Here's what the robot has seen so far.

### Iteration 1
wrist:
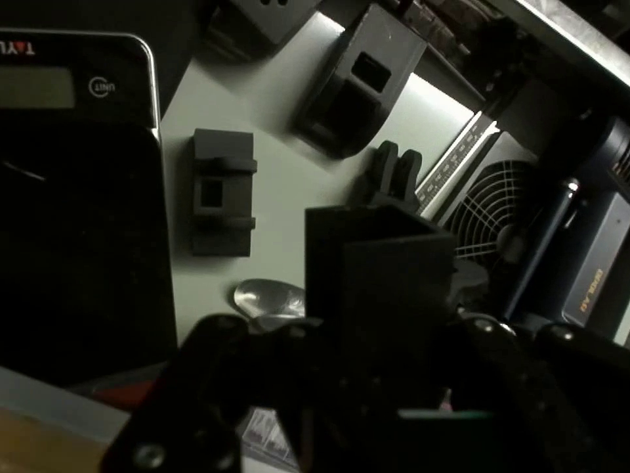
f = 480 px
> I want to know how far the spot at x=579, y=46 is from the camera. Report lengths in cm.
approximately 31.0cm
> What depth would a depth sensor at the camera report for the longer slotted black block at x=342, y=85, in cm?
approximately 29.3cm
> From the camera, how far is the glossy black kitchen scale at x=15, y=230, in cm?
approximately 26.0cm
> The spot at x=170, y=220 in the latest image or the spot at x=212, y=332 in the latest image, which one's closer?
the spot at x=212, y=332 in the latest image
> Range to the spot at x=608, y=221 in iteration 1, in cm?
approximately 33.9cm

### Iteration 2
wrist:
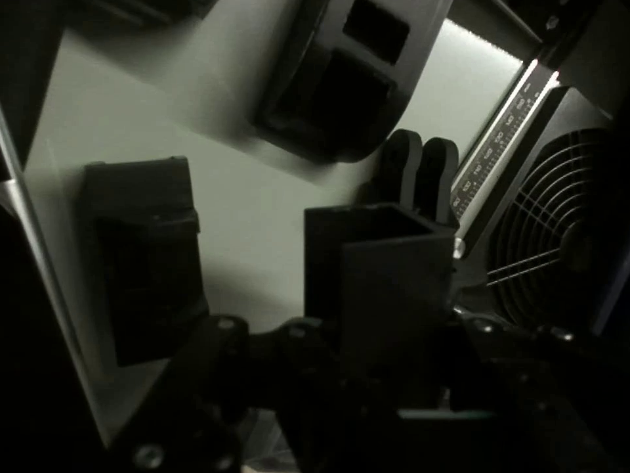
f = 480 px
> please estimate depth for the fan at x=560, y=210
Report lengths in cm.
approximately 25.9cm

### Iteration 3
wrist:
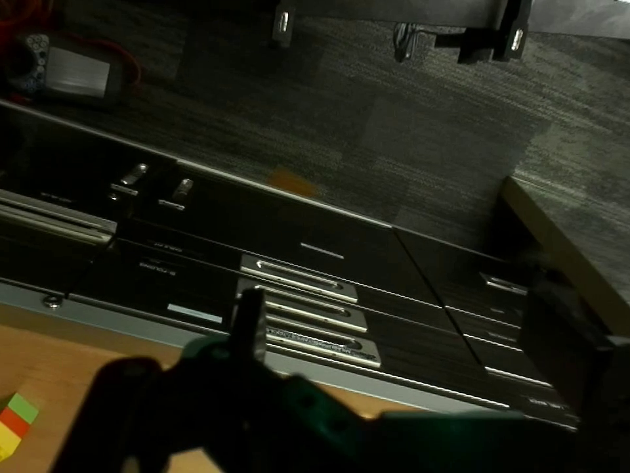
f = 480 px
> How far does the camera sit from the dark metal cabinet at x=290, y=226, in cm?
approximately 103.2cm
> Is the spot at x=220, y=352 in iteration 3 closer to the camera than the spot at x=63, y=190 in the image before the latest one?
yes
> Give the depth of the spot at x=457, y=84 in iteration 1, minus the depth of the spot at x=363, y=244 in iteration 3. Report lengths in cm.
-73.7cm
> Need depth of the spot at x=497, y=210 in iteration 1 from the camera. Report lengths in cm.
approximately 36.8cm
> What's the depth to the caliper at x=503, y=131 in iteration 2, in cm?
approximately 24.2cm
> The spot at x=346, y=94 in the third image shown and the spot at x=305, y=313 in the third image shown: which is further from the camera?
the spot at x=346, y=94 in the third image shown
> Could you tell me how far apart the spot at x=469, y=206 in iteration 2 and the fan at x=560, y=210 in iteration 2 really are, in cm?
approximately 5.5cm
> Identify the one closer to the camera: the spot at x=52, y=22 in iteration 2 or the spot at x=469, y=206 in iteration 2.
the spot at x=52, y=22 in iteration 2
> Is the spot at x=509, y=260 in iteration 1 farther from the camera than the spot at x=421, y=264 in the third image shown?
no
